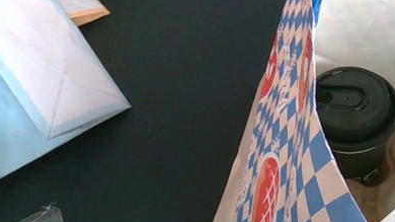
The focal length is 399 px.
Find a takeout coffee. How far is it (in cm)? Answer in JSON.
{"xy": [357, 118], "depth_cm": 33.7}
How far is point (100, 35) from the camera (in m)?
0.47
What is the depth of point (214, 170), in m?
0.41
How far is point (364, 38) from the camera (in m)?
0.40
